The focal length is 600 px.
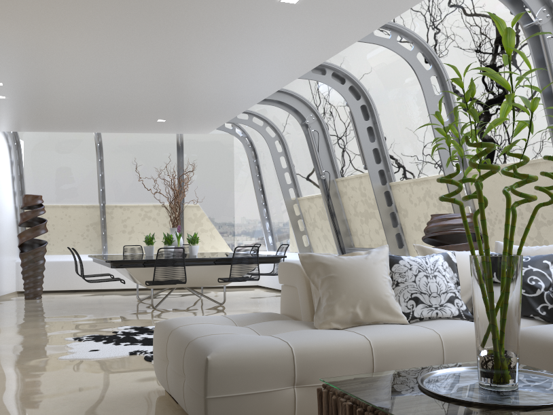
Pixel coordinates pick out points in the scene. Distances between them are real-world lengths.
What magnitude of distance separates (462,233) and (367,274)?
7.24 feet

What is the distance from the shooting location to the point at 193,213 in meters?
12.4

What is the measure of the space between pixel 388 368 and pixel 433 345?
0.32 meters

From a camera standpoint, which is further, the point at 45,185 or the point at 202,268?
the point at 45,185

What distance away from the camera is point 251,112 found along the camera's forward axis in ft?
34.9

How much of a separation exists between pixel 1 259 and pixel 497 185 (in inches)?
339

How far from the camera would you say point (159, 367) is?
3.86 meters

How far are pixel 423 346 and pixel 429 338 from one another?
7 cm

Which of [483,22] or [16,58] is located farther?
[16,58]

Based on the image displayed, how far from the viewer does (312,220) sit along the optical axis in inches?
417

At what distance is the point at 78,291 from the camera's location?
39.8 ft

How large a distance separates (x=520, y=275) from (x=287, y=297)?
2.23 m

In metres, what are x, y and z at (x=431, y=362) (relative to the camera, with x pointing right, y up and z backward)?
(0.87, -0.86, -3.31)

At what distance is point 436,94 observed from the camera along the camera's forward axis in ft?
22.3

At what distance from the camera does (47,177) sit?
11.9 m

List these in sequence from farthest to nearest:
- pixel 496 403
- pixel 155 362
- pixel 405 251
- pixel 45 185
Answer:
pixel 45 185 > pixel 405 251 > pixel 155 362 > pixel 496 403

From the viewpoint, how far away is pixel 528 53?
5511 mm

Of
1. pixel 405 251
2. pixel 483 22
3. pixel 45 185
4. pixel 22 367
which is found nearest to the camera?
pixel 22 367

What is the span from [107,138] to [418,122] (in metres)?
6.76

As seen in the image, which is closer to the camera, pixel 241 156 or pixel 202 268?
pixel 202 268

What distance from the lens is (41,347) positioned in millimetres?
5777

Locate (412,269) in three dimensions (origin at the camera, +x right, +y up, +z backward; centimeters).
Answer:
(88, -40, -385)

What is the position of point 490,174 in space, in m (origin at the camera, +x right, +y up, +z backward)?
(0.83, 0.13, -2.33)
